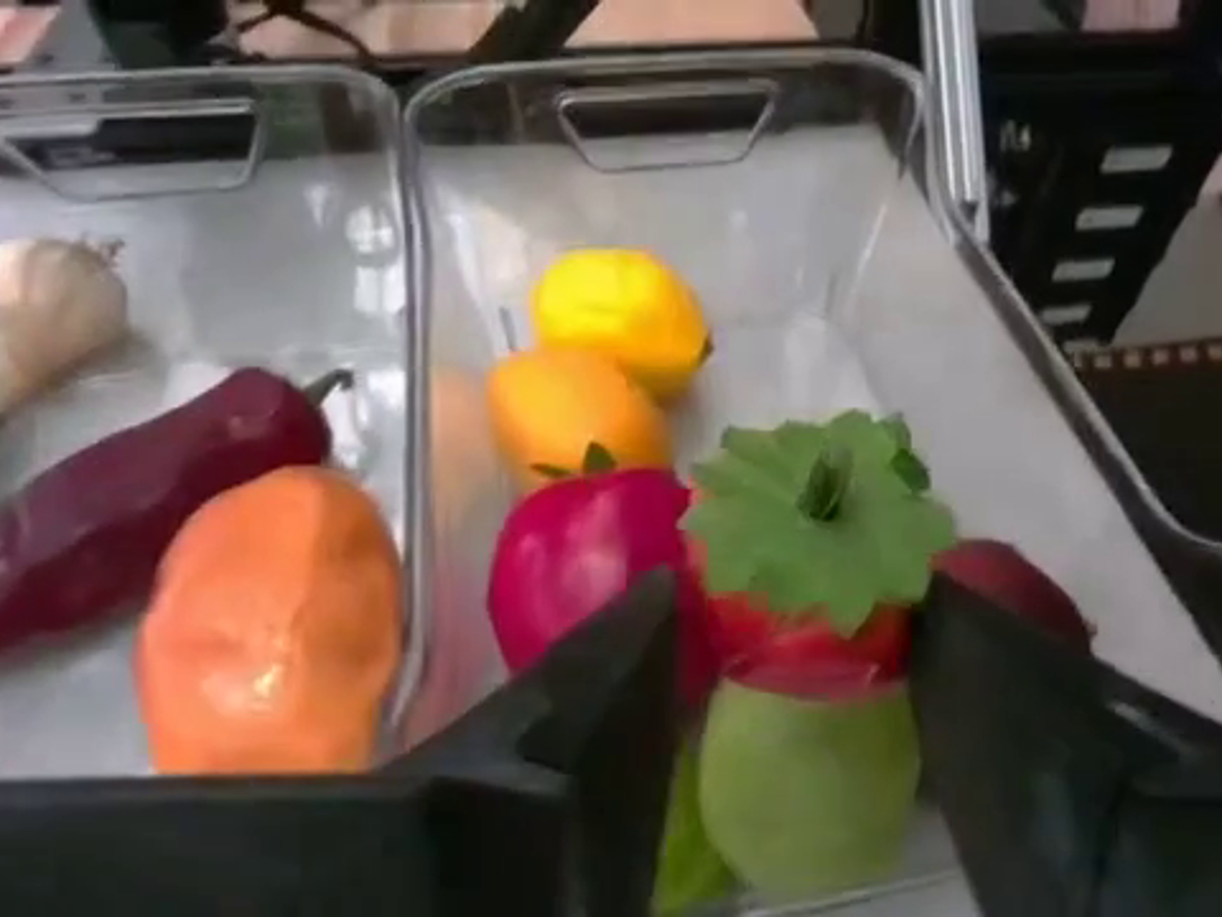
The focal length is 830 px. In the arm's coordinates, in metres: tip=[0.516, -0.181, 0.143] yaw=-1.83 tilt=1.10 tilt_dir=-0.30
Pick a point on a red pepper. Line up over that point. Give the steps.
Red pepper: pixel (49, 571)
Where the gripper would land: (792, 610)
Gap right in the image ≈ -0.186 m
Gap up in the image ≈ 0.071 m
Image right, in the arm's axes = (cos(yaw), sin(yaw)) = (cos(-1.83), sin(-1.83)) = (-0.256, -0.967)
Image up, in the arm's axes = (-sin(yaw), cos(yaw)) = (0.967, -0.256)
Move = gap right × image right + gap up × image up = -0.186 × (-0.256, -0.967) + 0.071 × (0.967, -0.256) = (0.116, 0.162) m
New position = tip + move = (0.516, -0.181) + (0.116, 0.162) = (0.632, -0.019) m
Length of the move = √(0.116² + 0.162²) = 0.199 m
Lined up before the move (within 0.02 m)? 0.199 ≥ 0.02, so no
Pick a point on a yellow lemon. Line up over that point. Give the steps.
Yellow lemon: pixel (614, 304)
Where the gripper would land: (792, 610)
Gap right in the image ≈ -0.039 m
Gap up in the image ≈ 0.169 m
Image right, in the arm's axes = (cos(yaw), sin(yaw)) = (cos(-1.83), sin(-1.83)) = (-0.256, -0.967)
Image up, in the arm's axes = (-sin(yaw), cos(yaw)) = (0.967, -0.256)
Move = gap right × image right + gap up × image up = -0.039 × (-0.256, -0.967) + 0.169 × (0.967, -0.256) = (0.173, -0.006) m
New position = tip + move = (0.516, -0.181) + (0.173, -0.006) = (0.689, -0.187) m
Length of the move = √(0.173² + (-0.006)²) = 0.173 m
Lined up before the move (within 0.02 m)? 0.173 ≥ 0.02, so no
